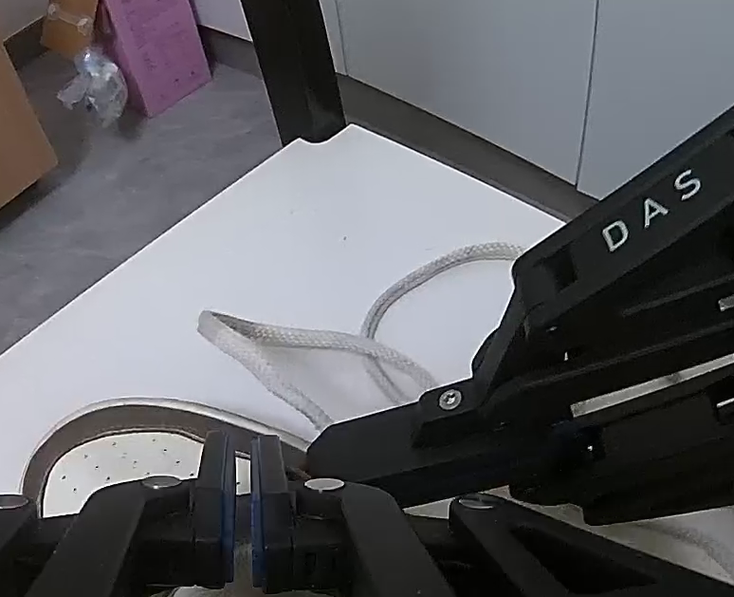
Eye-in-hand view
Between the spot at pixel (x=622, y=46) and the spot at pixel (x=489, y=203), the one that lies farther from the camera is the spot at pixel (x=622, y=46).
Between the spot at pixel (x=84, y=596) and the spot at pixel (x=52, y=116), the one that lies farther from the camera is the spot at pixel (x=52, y=116).
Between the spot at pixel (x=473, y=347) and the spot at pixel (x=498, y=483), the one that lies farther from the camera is the spot at pixel (x=473, y=347).
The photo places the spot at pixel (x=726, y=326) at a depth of 0.12 meters.
